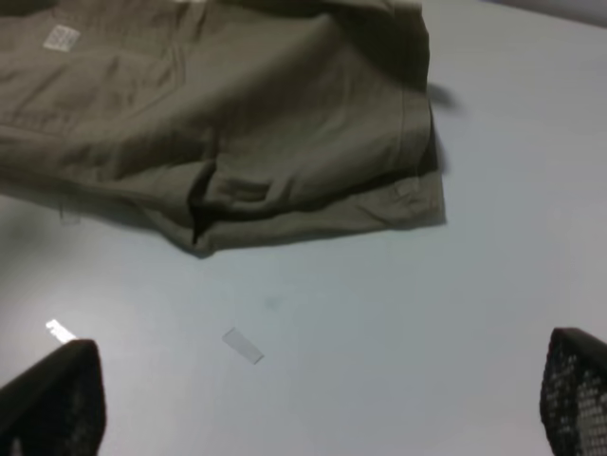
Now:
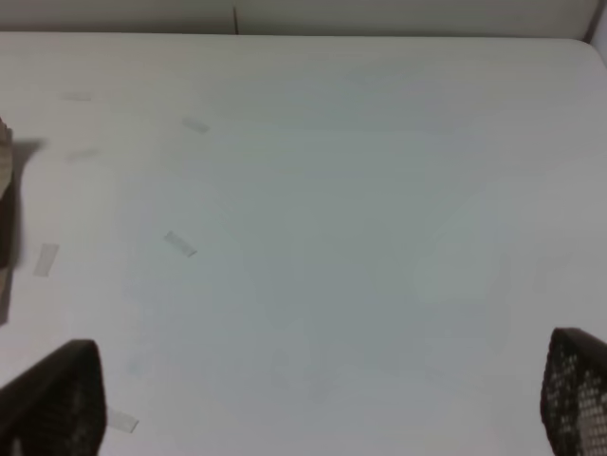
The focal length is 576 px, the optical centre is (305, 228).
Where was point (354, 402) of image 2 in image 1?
[476, 412]
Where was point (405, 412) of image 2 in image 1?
[529, 442]
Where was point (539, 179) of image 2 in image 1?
out of view
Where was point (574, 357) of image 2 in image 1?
on the gripper
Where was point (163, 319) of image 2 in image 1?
[308, 266]
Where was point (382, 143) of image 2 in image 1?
[583, 149]
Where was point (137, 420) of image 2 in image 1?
[262, 353]
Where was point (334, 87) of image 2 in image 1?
[544, 75]
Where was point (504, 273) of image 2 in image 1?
out of view
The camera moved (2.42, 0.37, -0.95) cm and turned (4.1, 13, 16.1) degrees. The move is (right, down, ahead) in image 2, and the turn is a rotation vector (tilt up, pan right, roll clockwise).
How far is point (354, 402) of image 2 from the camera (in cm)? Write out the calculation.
Same point in image 1: (476, 412)
Lens distortion: small
Corrected for the turn = (476, 412) rotated by (-4.1, -13, -16.1) degrees = (392, 412)
Parallax in x = 392 - 354 = 38 px
Pixels from centre = 392 - 305 = 87 px
Depth = (focal length × move right - pixels from centre × move ahead) / parallax = (576 × 2.42 - 87 × (-0.95)) / 38 = (1393.92 - (-82.65)) / 38 = 1476.57 / 38 = 38.9 cm
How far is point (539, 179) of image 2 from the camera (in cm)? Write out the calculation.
Same point in image 1: out of view, so can't triangulate
Depth ≈ 53.8 cm
